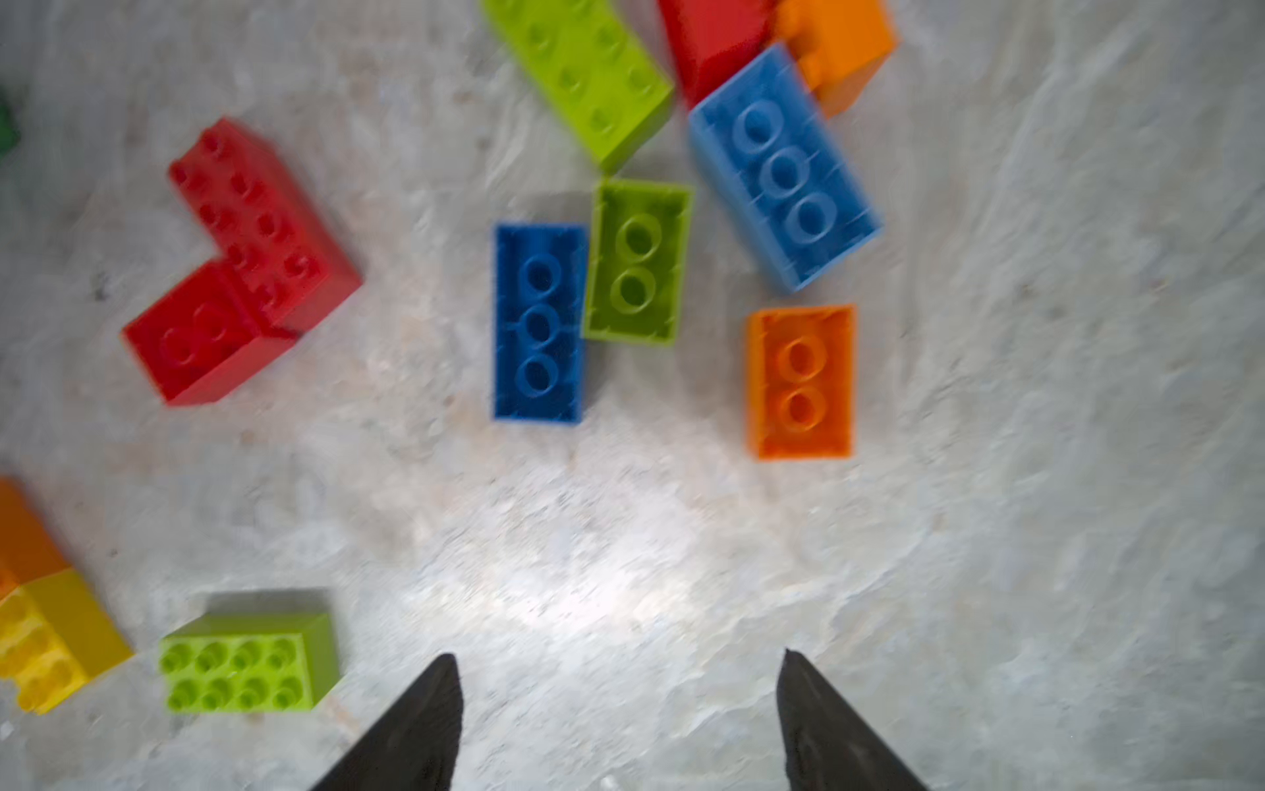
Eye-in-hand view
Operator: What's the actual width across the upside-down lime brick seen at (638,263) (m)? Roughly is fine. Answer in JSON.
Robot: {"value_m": 0.03}
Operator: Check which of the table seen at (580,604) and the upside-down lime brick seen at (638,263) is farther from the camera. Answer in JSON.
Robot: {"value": "table"}
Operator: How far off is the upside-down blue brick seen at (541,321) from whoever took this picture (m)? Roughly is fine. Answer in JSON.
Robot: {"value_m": 0.16}
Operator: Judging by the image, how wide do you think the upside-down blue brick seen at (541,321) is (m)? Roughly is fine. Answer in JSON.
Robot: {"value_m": 0.03}
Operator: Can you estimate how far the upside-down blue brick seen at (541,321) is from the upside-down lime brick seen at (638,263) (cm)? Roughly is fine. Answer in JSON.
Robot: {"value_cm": 4}
